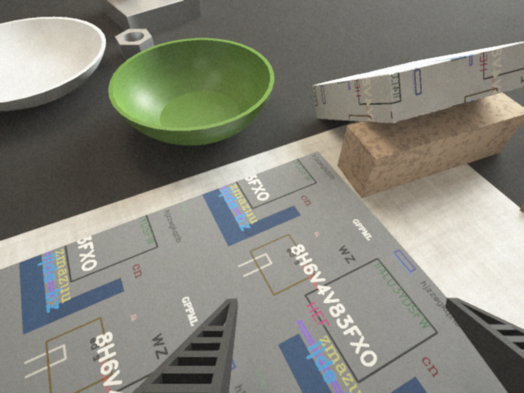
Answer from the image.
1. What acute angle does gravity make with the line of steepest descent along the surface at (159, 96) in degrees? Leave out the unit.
52
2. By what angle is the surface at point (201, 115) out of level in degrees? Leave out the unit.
0
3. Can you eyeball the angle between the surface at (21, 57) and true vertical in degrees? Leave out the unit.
68
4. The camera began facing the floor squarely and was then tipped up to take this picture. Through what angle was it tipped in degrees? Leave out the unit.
39
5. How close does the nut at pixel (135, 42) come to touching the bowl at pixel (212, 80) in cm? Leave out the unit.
5.6
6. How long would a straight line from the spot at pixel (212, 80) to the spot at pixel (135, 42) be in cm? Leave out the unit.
9.8
